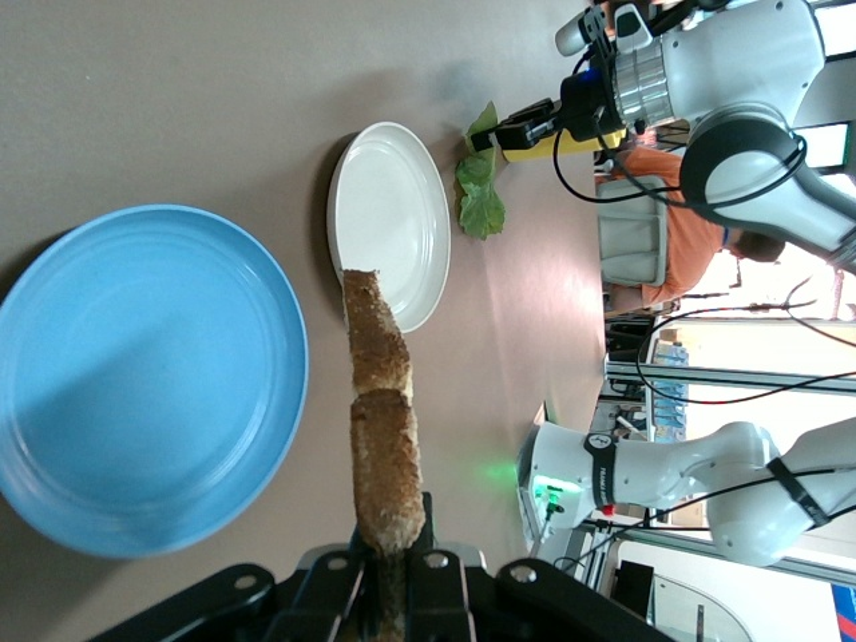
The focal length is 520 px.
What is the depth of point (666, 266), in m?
2.179
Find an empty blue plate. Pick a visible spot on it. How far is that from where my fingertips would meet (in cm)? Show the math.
Where the fingertips would meet: at (399, 522), depth ~ 16.4 cm
Empty blue plate: at (134, 373), depth ~ 29.5 cm
Forward = object depth - fingertip depth = 29.5 - 16.4 = 13.1 cm
Right of the fingertips ~ -16.1 cm
Down from the fingertips ~ -3.5 cm
Total distance = sqrt(forward**2 + right**2 + down**2) = sqrt(13.1**2 + (-16.1)**2 + (-3.5)**2) = 21.0 cm
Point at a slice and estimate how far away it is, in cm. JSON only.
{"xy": [383, 440], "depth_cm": 12.3}
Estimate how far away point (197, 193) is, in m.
0.338
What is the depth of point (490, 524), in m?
0.801
